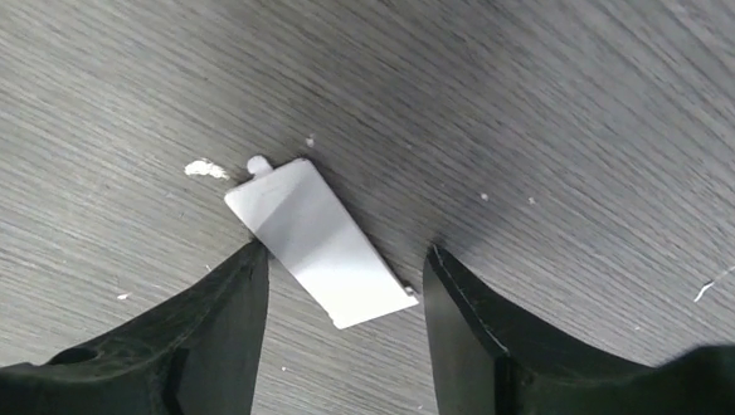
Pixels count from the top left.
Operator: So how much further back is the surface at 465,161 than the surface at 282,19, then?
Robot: Roughly 1 in.
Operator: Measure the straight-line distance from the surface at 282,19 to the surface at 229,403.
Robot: About 3 in, straight-line.
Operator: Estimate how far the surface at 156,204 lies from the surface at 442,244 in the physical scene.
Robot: They're about 3 in apart.
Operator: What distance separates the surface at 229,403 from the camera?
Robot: Approximately 4 in.
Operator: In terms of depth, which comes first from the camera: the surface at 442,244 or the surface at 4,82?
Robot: The surface at 4,82, by the look of it.
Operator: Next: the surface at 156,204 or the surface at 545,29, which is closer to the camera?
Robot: I'd say the surface at 545,29.
